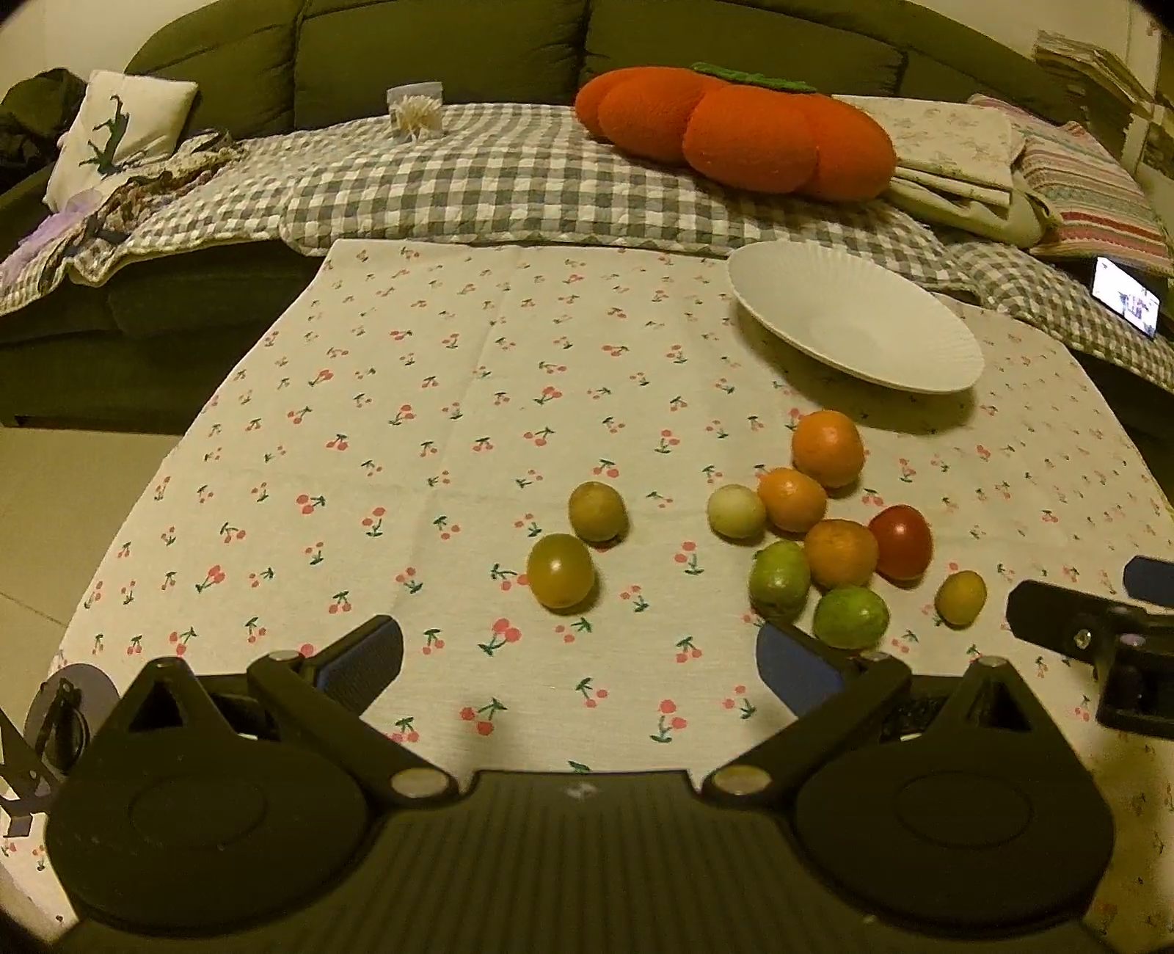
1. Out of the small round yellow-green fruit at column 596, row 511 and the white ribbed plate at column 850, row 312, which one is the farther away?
the white ribbed plate
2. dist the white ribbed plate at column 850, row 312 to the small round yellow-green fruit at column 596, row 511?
approx. 0.315 m
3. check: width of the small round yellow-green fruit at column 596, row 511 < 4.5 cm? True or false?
true
